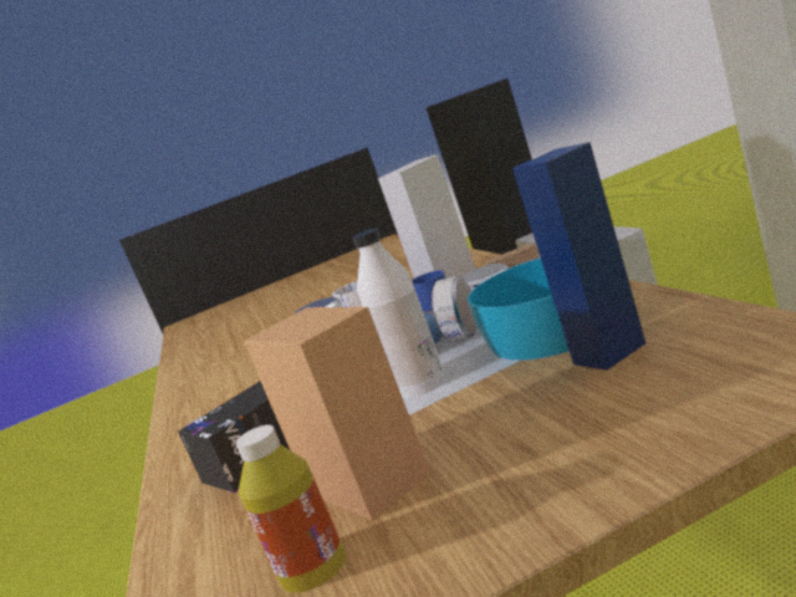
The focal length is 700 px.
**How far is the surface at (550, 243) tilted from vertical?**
around 0°

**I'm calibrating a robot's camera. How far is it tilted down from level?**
around 14°

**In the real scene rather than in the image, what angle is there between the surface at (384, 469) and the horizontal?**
around 90°

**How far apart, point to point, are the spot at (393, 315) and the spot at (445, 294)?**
around 141 millimeters

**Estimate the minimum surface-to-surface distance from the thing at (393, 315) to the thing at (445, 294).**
around 62 millimeters

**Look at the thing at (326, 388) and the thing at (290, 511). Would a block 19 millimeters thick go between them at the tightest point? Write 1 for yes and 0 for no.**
1

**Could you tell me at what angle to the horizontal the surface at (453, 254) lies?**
around 90°

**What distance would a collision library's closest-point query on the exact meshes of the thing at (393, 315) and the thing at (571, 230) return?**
around 160 millimeters

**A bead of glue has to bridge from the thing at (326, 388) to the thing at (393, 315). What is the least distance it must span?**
around 123 millimeters

